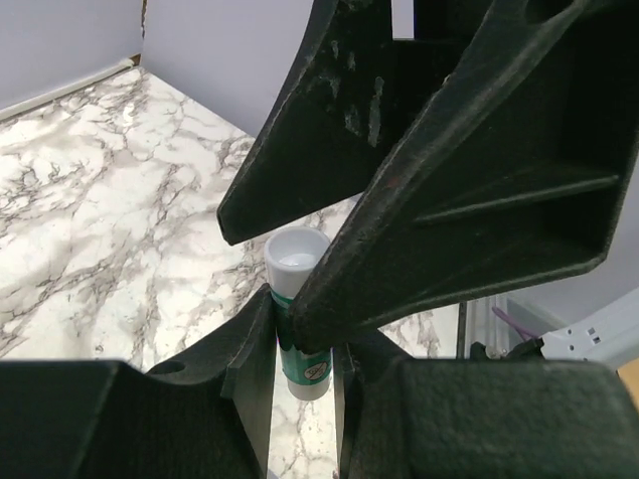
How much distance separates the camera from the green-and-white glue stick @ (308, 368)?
5.1 inches.
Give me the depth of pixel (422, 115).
It's 3.2 inches away.
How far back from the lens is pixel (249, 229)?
Maybe 5.3 inches.
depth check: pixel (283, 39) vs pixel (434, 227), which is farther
The more distant is pixel (283, 39).
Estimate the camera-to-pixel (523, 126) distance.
Depth: 3.3 inches.
